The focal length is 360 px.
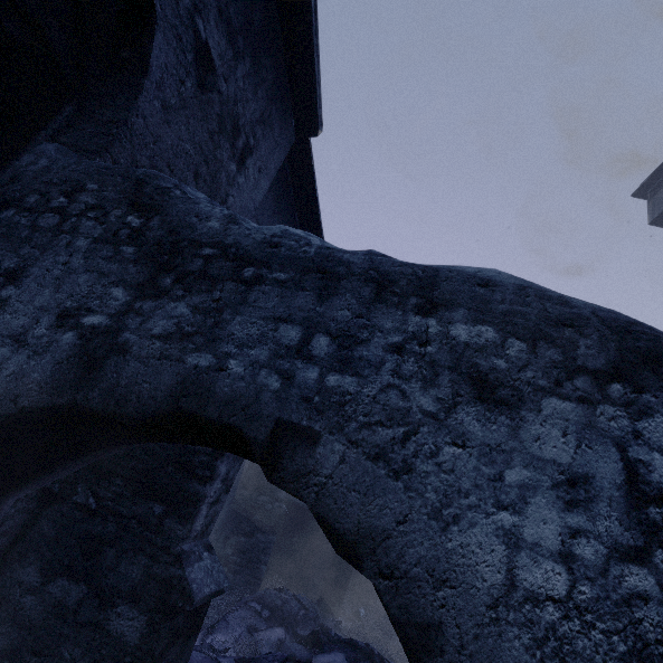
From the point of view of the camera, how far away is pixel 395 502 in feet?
3.46

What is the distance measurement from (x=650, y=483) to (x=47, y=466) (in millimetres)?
2595

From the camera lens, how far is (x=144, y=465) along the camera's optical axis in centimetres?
265

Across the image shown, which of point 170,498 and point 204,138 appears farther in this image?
point 204,138

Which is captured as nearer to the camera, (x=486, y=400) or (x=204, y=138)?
(x=486, y=400)

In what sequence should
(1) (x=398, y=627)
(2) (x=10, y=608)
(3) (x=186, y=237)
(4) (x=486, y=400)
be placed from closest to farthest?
(1) (x=398, y=627) < (4) (x=486, y=400) < (3) (x=186, y=237) < (2) (x=10, y=608)

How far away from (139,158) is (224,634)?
7200 millimetres

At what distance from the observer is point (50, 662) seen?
220cm

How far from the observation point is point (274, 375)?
1291 mm

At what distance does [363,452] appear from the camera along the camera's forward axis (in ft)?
3.72

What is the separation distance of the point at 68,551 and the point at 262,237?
258 cm

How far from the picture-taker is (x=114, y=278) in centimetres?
164

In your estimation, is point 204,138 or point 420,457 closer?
point 420,457

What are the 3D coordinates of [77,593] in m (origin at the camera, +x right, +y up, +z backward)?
(-1.67, -1.72, -2.35)

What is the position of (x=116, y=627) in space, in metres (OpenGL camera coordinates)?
(-1.36, -1.87, -2.26)

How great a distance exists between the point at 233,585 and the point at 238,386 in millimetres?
8755

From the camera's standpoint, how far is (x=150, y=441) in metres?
1.87

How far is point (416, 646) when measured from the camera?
0.94 metres

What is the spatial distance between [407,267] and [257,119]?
3.47 meters

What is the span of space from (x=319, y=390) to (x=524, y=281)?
96cm

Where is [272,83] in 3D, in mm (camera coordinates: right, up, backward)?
(-679, 2834, -4038)

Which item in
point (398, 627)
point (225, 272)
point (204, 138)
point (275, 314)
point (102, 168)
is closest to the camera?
point (398, 627)

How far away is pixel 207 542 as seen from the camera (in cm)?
290
